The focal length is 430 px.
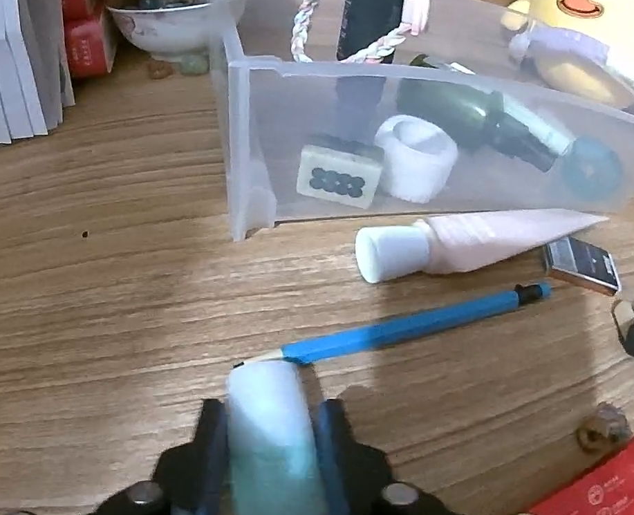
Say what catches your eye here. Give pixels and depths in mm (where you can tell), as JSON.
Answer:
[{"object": "clear plastic bin", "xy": [413, 81]}, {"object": "pale tube", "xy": [275, 482], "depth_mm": 99}]

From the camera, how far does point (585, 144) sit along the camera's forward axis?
17.7cm

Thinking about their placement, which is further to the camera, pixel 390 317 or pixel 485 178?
pixel 485 178

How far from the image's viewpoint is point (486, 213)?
0.191 m

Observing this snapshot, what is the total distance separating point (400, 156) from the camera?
16.4cm

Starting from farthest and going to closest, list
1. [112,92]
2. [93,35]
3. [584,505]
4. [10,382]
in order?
[112,92], [93,35], [10,382], [584,505]

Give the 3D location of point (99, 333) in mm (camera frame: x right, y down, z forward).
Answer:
(-78, 26, 137)

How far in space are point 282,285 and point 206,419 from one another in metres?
0.068

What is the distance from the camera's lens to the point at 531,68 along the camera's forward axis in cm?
30.0

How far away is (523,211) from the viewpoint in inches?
7.88

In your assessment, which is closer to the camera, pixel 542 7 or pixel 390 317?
pixel 390 317

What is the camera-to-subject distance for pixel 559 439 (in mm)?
132

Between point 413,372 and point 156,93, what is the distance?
0.752 ft

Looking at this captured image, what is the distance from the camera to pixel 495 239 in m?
0.179

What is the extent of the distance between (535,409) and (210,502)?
12.4cm

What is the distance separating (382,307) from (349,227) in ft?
0.142

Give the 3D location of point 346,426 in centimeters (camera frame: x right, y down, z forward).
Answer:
(0.8, 4.3, 10.2)

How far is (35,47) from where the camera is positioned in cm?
17.5
